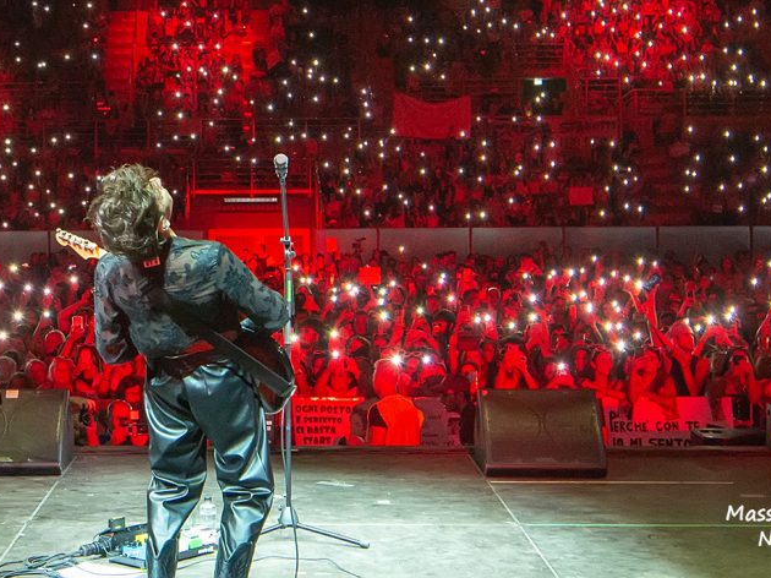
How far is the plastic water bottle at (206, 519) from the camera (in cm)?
469.1
